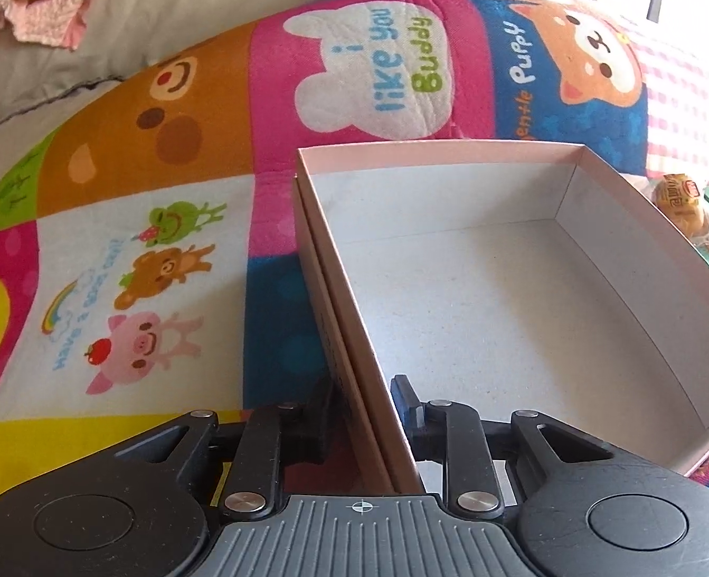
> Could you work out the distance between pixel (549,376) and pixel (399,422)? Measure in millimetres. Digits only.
115
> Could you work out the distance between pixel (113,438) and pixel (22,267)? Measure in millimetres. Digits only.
217
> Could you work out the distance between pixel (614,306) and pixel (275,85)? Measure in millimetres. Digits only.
281
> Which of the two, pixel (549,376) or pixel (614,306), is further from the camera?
pixel (614,306)
